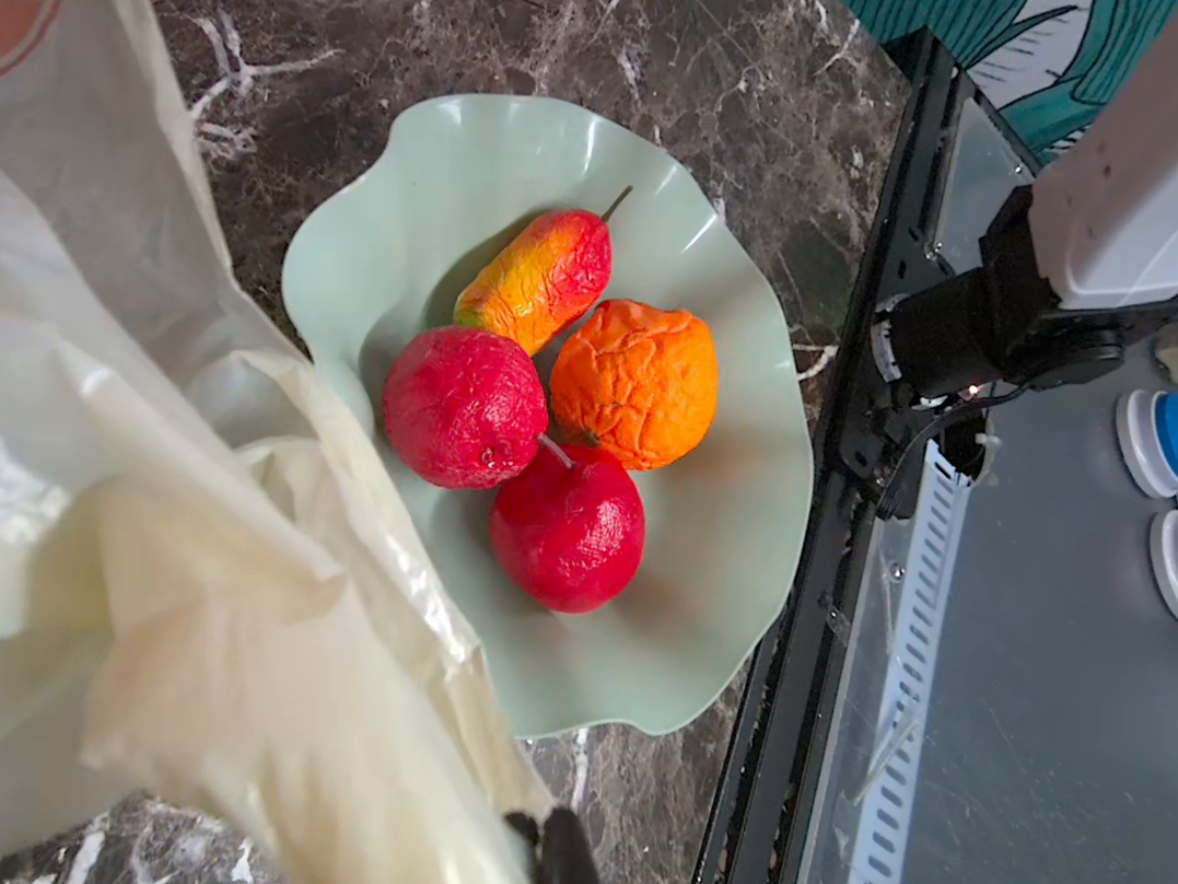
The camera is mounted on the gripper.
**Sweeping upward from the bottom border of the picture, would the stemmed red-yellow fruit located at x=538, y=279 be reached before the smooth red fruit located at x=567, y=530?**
no

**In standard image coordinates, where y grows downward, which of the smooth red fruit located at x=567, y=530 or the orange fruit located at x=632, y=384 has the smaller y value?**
the orange fruit

